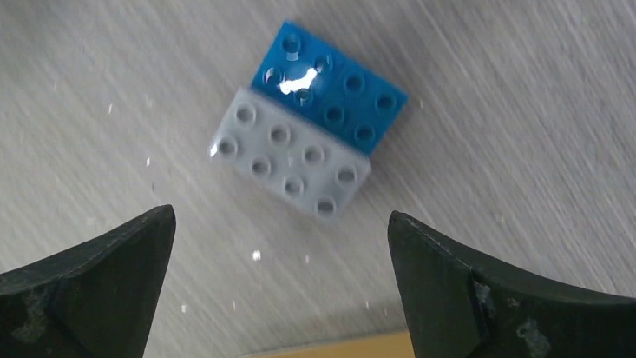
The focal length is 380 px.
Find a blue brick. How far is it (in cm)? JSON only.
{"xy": [323, 86], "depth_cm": 16.9}
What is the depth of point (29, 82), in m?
0.21
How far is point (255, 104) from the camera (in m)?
0.17
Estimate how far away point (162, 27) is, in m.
0.19
